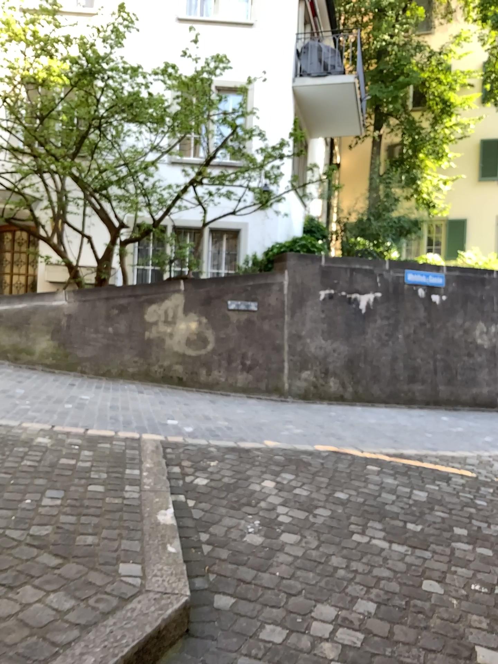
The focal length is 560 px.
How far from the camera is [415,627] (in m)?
2.04

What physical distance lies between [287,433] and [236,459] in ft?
3.72

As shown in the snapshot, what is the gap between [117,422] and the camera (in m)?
4.49

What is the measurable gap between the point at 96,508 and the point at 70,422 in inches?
71.9

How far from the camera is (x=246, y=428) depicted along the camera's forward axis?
16.0 feet

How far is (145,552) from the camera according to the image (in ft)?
7.38

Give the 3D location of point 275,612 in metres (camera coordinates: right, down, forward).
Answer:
(0.09, 1.07, 2.11)

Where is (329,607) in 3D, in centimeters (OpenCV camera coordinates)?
(31, 107, 215)

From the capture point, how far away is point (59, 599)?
185cm

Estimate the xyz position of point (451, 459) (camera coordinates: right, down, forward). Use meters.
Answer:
(1.63, 1.05, 4.53)

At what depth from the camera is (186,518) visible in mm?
2838

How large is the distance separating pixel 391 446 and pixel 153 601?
10.7 feet

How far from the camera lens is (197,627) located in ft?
6.63

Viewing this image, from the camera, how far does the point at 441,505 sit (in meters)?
3.23

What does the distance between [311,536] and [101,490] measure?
108 cm

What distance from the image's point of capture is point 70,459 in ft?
10.6
